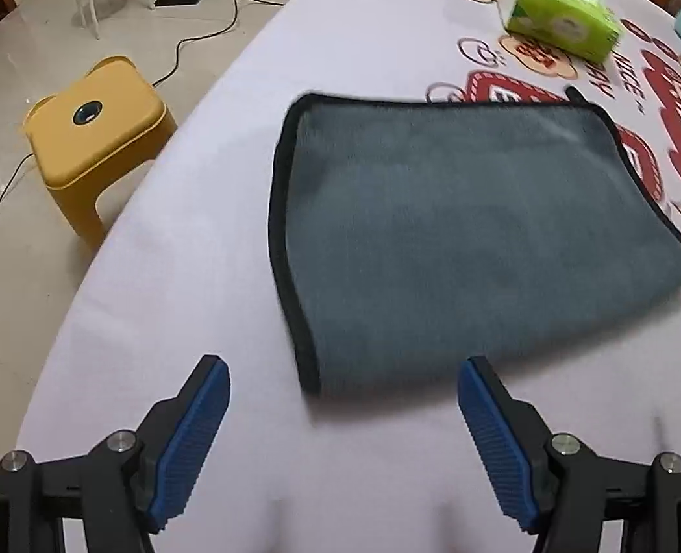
sensor-to-towel near [465, 237] distance ... 22.2 centimeters
the yellow stool near [95, 133] range from camera ... 63.0 centimeters
the surface at [61, 95] depth beyond the table near [186, 224] ... 43.8 centimeters
the surface at [639, 422] camera range ... 19.5 centimeters
